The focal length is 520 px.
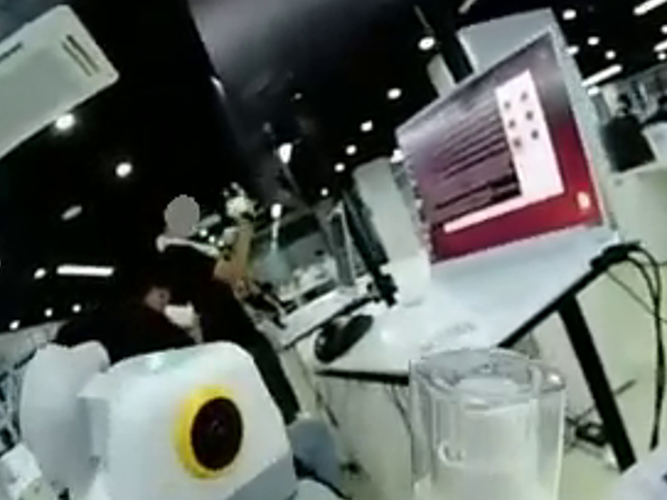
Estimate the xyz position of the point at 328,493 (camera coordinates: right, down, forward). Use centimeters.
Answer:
(-0.6, 9.0, 18.2)

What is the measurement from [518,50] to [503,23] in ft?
15.147

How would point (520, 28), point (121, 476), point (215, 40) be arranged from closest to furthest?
point (121, 476)
point (215, 40)
point (520, 28)

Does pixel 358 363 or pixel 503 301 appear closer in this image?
pixel 503 301

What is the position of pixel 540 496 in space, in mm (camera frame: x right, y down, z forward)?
(39, 48, 87)

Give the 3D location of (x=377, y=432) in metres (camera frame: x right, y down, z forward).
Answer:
(0.140, 0.631, 1.739)

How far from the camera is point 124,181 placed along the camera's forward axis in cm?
443.9

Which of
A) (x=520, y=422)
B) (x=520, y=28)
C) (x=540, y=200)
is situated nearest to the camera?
(x=520, y=422)

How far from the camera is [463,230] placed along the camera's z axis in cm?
69.9

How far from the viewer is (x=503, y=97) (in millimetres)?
577

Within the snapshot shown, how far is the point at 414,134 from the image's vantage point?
0.764 metres

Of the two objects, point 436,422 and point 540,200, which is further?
point 540,200

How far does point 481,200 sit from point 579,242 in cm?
17.6

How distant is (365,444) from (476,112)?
1455 millimetres

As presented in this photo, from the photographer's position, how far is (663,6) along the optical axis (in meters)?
4.405

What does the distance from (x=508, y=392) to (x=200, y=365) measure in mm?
98

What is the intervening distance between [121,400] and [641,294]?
10.909ft

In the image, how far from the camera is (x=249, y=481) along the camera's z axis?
158 mm

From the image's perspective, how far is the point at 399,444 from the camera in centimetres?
167.1

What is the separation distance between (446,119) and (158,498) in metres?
0.639

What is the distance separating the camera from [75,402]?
0.143 metres

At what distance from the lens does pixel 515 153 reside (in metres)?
0.578

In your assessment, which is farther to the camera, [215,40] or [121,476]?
[215,40]
